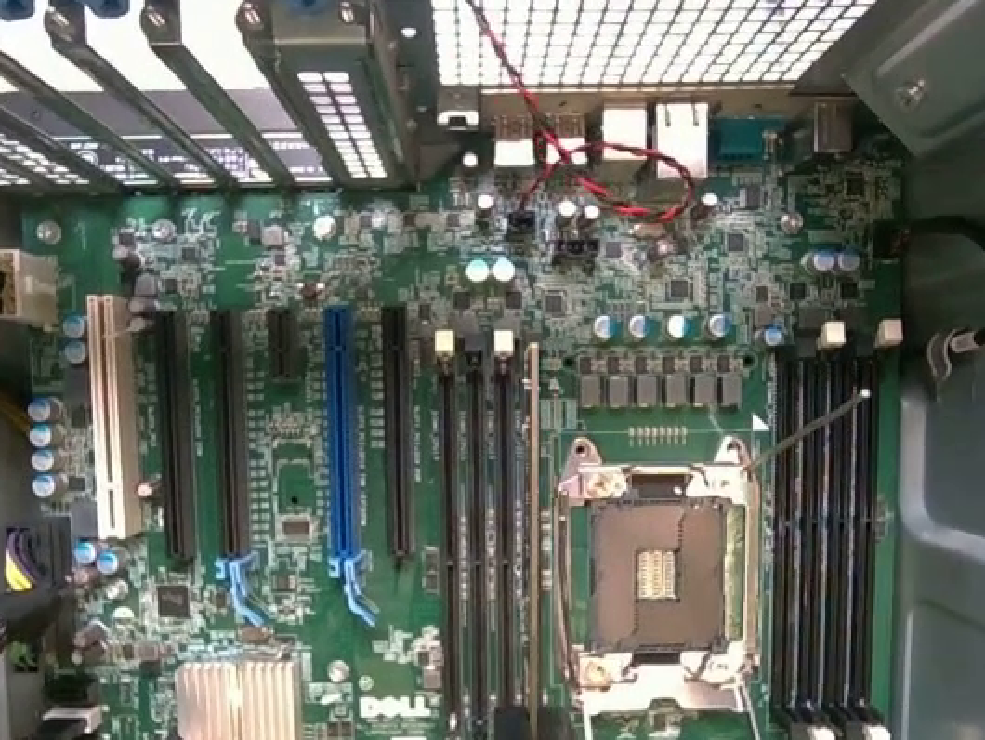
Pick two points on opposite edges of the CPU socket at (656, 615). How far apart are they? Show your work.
Real size ≈ 8.7 cm
Opposite edges: (655, 702), (658, 466)
Apparent size = √((658 − 655)² + (702 − 466)²) = 236 px
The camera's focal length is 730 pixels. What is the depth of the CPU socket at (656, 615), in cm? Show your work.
Distance from the camera = focal length × real size / apparent size = 730 × 8.7 / 236 = 26.9 cm
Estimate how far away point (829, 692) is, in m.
0.28
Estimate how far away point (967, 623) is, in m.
0.24
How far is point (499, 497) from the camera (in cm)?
27.2
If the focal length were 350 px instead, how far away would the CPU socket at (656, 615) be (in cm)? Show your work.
Distance from the camera = focal length × real size / apparent size = 350 × 8.7 / 236 = 12.9 cm
